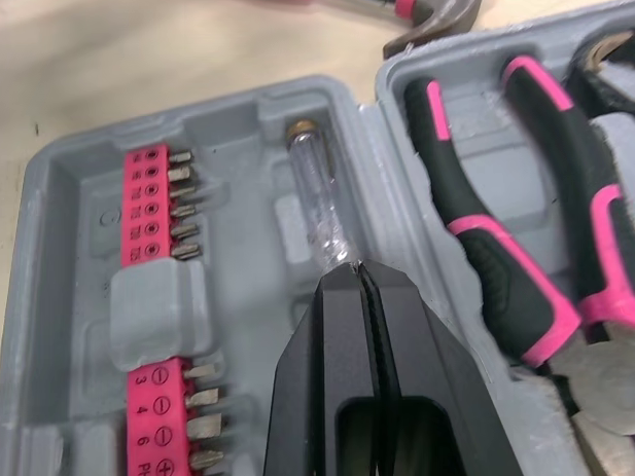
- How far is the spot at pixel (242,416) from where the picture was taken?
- 11 centimeters
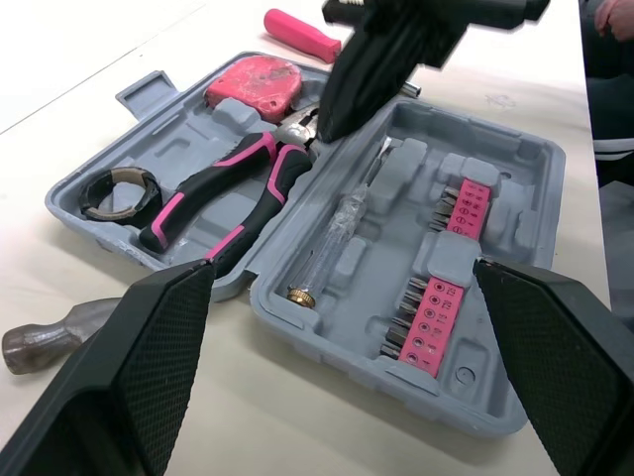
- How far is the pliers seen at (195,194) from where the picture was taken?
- 21 centimeters
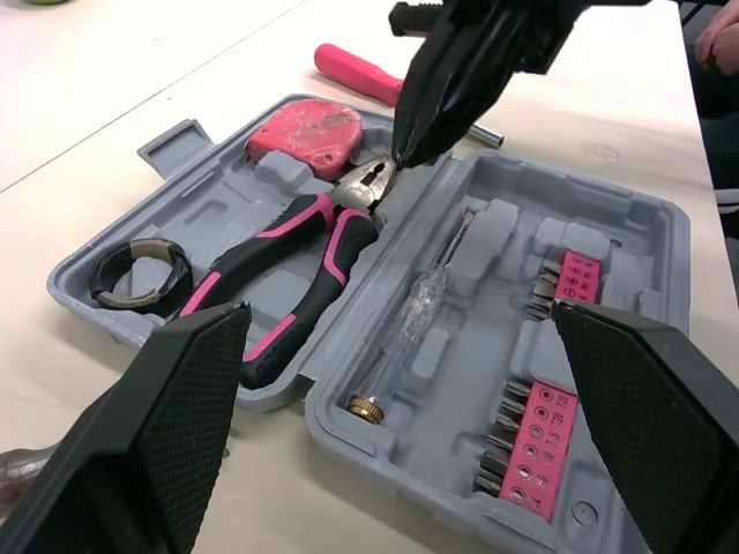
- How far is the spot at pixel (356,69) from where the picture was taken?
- 35 centimeters
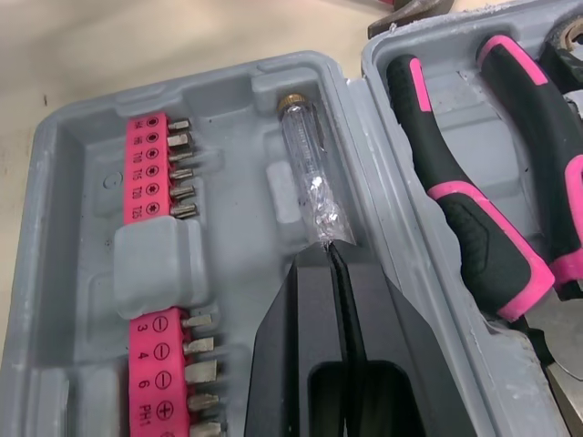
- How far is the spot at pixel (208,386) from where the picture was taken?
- 10 centimeters
